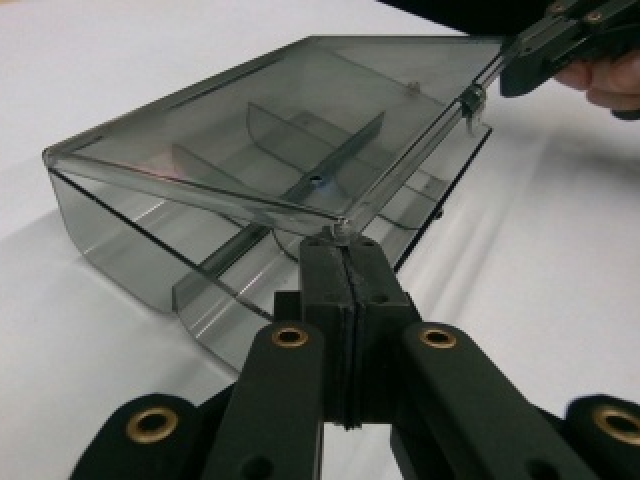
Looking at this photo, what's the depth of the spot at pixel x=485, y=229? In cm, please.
25.6 cm
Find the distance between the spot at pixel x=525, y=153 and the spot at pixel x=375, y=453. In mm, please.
260 mm
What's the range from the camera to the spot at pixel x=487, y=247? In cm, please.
24.5 cm
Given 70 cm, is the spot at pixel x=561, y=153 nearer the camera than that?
yes
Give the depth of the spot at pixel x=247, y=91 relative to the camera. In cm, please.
21.6 cm
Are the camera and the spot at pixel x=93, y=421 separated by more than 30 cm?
no
